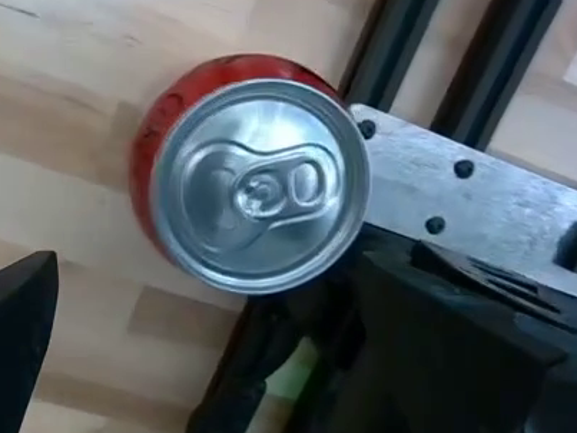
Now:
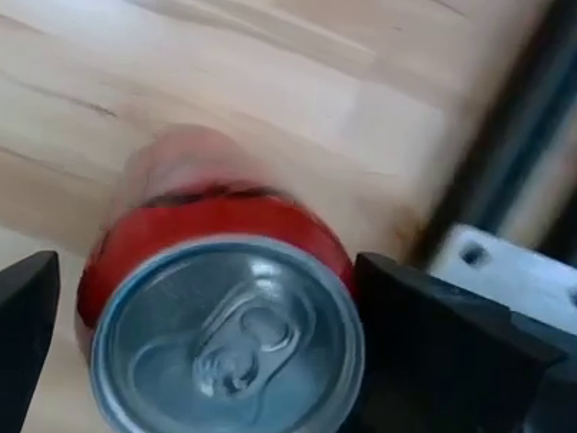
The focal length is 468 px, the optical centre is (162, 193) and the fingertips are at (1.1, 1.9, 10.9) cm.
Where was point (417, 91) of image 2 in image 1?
out of view
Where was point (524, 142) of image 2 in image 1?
[400, 26]
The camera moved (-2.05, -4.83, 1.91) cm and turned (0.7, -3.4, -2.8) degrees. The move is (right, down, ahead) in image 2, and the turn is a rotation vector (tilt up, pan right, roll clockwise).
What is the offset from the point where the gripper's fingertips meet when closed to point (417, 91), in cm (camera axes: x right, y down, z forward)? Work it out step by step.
In image 1: out of view, so can't triangulate
Depth ≈ 19.7 cm
Right of the camera = (x - centre x) × depth / focal length = (417 - 162) × 19.7 / 468 = 10.7 cm
Down from the camera = (y - centre y) × depth / focal length = (91 - 193) × 19.7 / 468 = -4.3 cm
From the fingertips = (right, down, depth) - fingertips = (10.7, -4.3, 19.7) - (1.1, 1.9, 10.9) = (9.6, -6.2, 8.8) cm
Between the fingers? no
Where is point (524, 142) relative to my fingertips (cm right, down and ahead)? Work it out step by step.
In image 1: (400, 26)
Lens distortion: small
Corrected for the turn = (400, 26) rotated by (-0.7, 3.4, 2.8) degrees = (443, 40)
Parallax in y = 40 - 142 = -102 px
Pixels from centre = 40 - 193 = -153 px
Depth = (focal length × move down - pixels from centre × move ahead) / parallax = (468 × (-4.83) - (-153) × 1.91) / (-102) = (-2260.44 - (-292.23)) / (-102) = -1968.21 / (-102) = 19.3 cm
Right of the camera ≈ 15.1 cm
Down from the camera ≈ -2.1 cm
From the fingertips = (right, down, depth) - fingertips = (15.1, -2.1, 19.3) - (1.1, 1.9, 10.9) = (14.0, -4.0, 8.4) cm
Between the fingers? no
